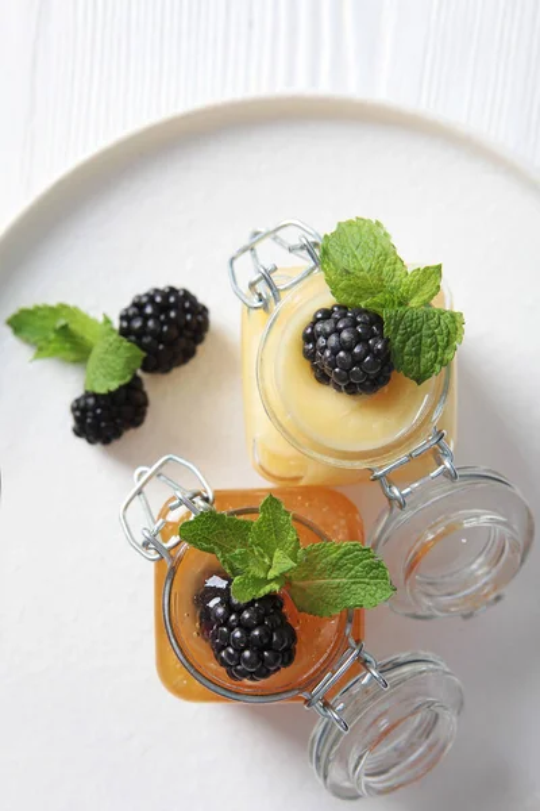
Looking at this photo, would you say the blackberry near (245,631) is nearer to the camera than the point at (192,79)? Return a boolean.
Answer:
True
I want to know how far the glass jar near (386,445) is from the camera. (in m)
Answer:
~0.367 meters
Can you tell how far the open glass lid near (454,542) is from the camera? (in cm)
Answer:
~40.0 centimeters
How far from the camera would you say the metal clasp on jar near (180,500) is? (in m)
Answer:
~0.381 meters
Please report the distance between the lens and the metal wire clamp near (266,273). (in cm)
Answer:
~38.2 centimeters
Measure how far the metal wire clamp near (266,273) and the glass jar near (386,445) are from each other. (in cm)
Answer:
~5.7 centimeters
